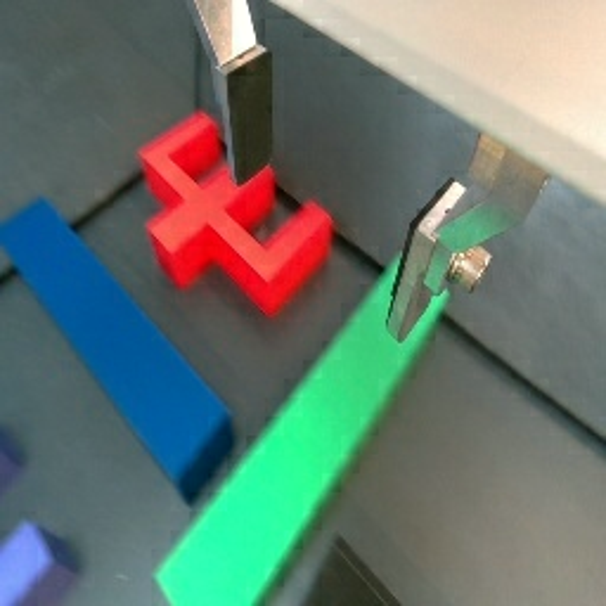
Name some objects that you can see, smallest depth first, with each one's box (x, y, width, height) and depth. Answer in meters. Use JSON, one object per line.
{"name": "green rectangular block", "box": [156, 263, 291, 343], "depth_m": 0.165}
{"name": "purple block", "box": [0, 523, 76, 83], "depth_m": 0.166}
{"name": "blue rectangular block", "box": [0, 199, 232, 300], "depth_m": 0.192}
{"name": "red plastic block", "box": [140, 114, 191, 201], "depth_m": 0.274}

